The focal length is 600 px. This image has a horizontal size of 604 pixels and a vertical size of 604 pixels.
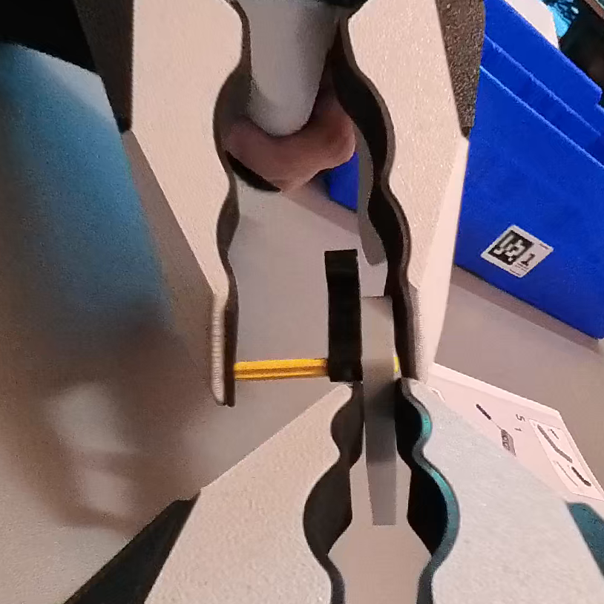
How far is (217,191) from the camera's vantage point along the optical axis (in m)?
0.15

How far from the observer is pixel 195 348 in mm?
149

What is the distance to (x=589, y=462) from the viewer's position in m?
0.33

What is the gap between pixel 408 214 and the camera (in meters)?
0.15

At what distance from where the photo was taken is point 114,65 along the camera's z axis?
6.25 inches

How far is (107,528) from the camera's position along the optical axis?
0.17m

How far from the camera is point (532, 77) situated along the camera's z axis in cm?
53.0
